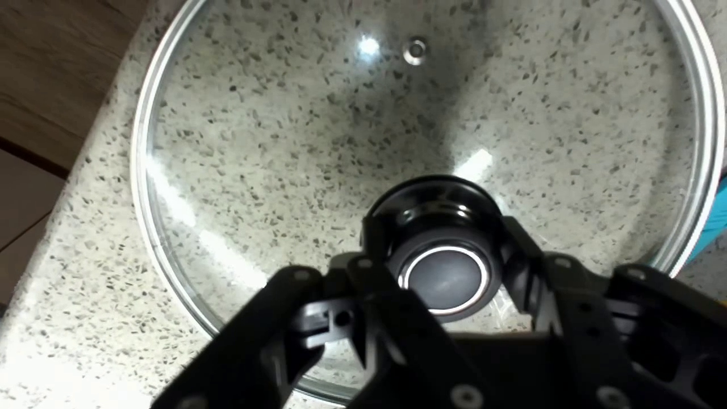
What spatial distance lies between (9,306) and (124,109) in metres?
0.141

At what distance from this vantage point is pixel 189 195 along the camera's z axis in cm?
20.1

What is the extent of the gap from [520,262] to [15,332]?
10.46 inches

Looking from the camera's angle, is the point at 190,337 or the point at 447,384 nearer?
the point at 447,384

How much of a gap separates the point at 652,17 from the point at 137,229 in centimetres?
25.7

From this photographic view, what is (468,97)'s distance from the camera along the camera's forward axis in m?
0.191

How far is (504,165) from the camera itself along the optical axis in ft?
0.680

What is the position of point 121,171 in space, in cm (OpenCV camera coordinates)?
(-11.4, -1.6, 19.4)

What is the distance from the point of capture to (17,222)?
0.811m

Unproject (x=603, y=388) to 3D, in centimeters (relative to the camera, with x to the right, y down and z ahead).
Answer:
(4.1, 3.1, 7.1)

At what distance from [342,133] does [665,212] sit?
0.598ft

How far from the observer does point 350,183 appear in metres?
0.205

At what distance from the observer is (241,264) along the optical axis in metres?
0.221

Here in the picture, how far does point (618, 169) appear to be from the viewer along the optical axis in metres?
0.214

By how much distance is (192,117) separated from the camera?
18.5 centimetres

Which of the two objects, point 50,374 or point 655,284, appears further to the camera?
point 50,374

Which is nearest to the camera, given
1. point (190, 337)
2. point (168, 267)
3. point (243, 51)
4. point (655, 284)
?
point (655, 284)

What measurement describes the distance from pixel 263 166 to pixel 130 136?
5.9 cm

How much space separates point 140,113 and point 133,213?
52 millimetres

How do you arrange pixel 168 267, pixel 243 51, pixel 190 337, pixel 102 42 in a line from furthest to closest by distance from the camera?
pixel 102 42 → pixel 190 337 → pixel 168 267 → pixel 243 51

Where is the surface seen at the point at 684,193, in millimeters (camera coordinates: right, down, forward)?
(166, -6, 217)

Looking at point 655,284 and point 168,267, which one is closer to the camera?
point 655,284

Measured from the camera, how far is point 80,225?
0.670ft
